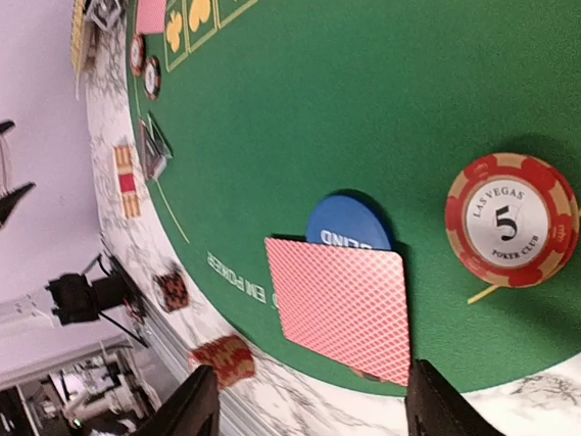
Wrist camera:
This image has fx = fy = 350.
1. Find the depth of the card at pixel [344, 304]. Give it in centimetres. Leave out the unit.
15.8
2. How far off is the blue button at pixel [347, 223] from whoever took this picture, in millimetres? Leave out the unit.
146
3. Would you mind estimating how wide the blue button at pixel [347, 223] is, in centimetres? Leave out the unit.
2.1
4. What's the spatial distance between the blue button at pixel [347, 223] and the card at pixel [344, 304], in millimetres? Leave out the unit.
40
